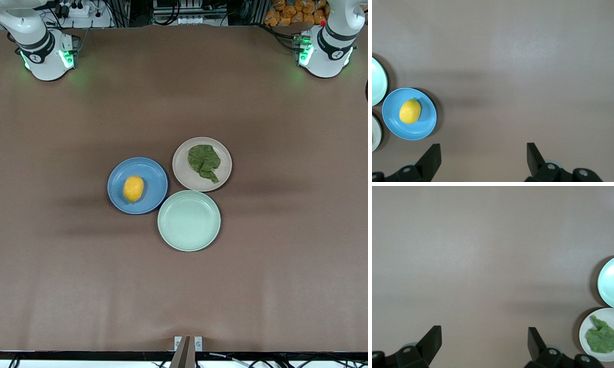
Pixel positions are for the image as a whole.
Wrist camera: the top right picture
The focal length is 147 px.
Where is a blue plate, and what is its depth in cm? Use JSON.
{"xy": [426, 123], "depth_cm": 53.9}
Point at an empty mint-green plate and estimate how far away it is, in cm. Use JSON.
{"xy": [376, 85], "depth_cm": 51.8}
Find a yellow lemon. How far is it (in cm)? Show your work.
Location: (410, 111)
Opposite edges: (404, 123), (416, 100)
Apparent size = √((416 - 404)² + (123 - 100)²) = 26 px
Actual size ≈ 8.3 cm
Distance from the camera = focal length × actual size / apparent size = 147 × 8.3 / 26 = 46.9 cm
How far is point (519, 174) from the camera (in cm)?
58.2
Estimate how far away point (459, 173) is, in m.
0.590
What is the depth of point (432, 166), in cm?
12.7
